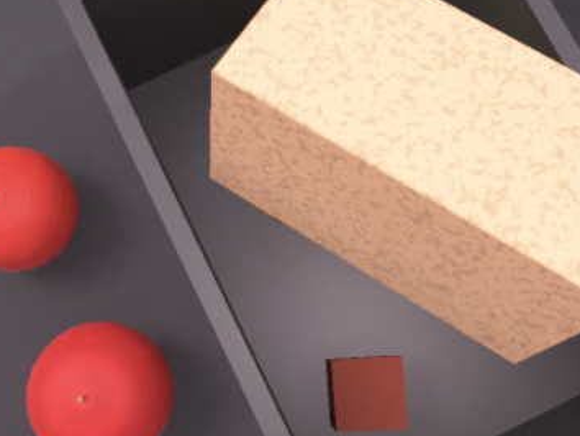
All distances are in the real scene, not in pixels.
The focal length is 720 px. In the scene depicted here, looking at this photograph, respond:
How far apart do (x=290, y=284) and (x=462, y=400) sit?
119mm

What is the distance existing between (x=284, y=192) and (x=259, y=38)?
0.228 ft

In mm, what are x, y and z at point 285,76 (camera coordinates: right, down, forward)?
(-2, -50, 258)

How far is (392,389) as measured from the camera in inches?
14.89

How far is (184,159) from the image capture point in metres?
0.435

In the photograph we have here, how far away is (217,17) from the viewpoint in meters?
0.410

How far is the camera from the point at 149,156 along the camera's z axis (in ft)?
1.032

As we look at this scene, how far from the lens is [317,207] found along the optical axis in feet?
0.983

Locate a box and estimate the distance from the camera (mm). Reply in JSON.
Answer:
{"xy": [443, 154], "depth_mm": 253}

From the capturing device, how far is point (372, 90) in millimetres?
260

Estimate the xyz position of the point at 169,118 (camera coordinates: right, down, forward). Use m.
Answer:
(-0.074, -0.061, 0.440)

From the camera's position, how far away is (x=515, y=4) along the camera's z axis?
13.55 inches

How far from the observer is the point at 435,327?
0.422 metres

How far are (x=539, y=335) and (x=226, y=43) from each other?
264 millimetres
